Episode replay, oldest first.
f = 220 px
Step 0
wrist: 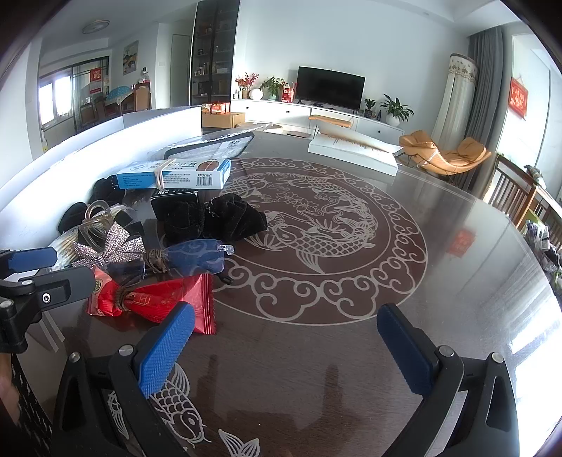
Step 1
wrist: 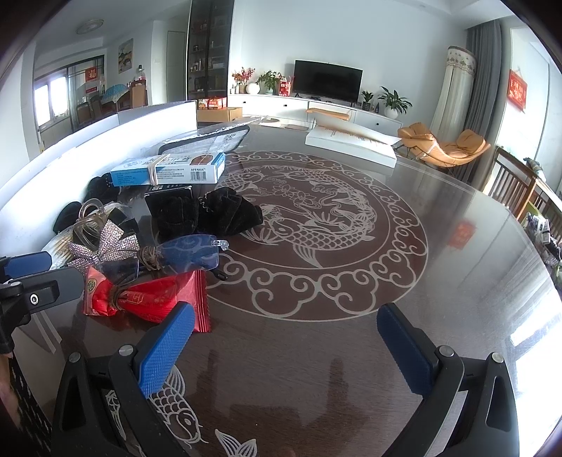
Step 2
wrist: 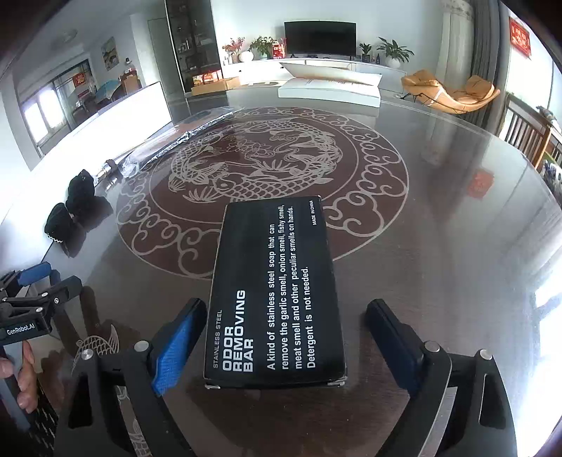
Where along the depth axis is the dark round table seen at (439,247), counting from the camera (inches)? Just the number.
5.6
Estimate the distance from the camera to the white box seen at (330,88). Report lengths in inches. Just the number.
13.5
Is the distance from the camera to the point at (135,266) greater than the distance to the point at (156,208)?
No.
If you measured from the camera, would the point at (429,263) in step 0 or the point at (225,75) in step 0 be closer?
point at (429,263) in step 0
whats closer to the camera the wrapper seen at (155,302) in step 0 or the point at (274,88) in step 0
wrapper seen at (155,302) in step 0
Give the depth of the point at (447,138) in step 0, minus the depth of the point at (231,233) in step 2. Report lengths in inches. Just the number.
70.7
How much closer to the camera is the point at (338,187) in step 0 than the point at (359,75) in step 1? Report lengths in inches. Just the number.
68.8
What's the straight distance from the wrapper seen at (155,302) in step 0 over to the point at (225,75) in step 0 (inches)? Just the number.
141.6
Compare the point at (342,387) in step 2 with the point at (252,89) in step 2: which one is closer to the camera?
point at (342,387) in step 2
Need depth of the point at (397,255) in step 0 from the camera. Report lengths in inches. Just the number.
8.9
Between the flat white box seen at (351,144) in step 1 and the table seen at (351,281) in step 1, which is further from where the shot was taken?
flat white box
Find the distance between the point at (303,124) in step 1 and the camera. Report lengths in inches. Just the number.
103.9
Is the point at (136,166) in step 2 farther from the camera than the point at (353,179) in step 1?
No.
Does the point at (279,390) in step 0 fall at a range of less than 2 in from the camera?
No.
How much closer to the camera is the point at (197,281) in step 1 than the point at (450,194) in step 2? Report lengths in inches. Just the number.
1.7
